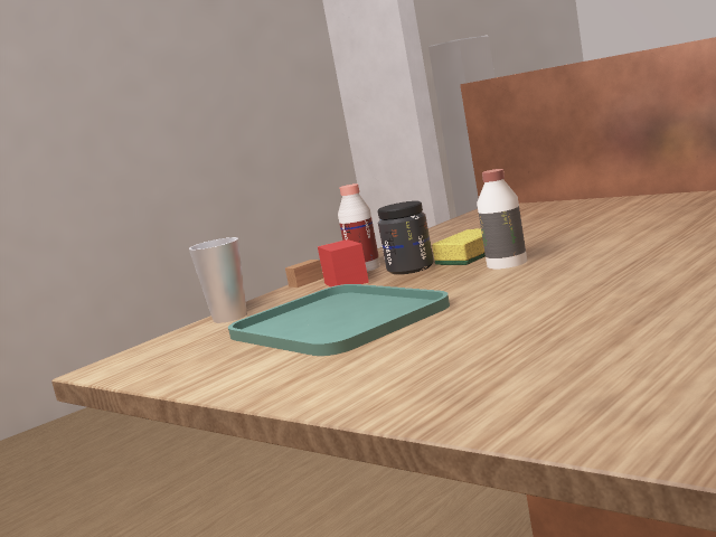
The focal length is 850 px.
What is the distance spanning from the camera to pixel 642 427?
0.62 metres

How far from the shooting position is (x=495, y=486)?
63.0 cm

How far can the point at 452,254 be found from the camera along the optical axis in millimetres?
1266

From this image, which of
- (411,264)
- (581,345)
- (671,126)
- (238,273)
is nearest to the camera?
(581,345)

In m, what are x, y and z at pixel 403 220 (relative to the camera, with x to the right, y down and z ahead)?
(0.067, -0.070, 1.248)

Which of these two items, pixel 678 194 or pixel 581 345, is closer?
pixel 581 345

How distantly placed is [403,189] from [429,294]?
1.52m

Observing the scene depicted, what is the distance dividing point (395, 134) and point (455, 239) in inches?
51.41

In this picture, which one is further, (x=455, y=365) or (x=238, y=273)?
(x=238, y=273)

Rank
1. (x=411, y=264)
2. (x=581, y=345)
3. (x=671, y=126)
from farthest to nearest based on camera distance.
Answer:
(x=671, y=126), (x=411, y=264), (x=581, y=345)

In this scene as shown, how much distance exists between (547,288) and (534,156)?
679 mm

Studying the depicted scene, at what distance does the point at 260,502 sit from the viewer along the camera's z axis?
259.5cm

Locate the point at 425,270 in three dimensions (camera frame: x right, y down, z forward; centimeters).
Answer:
(10.1, 0.3, 127.2)

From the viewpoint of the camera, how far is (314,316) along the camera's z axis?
3.652 ft

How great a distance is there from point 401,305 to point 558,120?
0.70 metres

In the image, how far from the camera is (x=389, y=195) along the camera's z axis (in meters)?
2.62

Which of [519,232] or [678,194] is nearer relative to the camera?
[519,232]

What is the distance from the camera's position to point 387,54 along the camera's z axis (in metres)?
2.48

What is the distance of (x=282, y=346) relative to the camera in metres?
0.99

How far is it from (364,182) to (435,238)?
3.907ft

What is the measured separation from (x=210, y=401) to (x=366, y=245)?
53.1cm

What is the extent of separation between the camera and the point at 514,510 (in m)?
2.26

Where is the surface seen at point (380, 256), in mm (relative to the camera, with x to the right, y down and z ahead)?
(39, -20, 1442)
